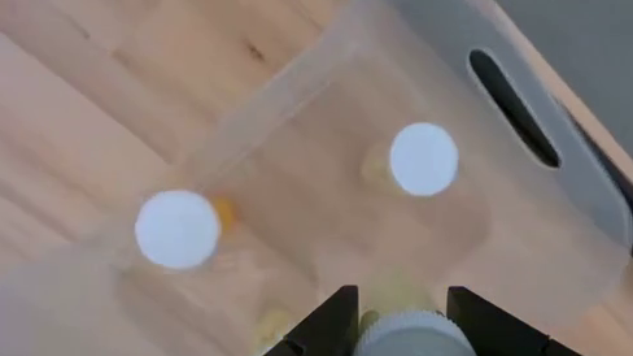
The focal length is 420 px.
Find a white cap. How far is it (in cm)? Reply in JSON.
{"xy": [179, 222], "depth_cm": 14.1}
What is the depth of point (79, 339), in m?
0.20
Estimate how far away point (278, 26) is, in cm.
20.2
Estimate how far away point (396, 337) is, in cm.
7.9
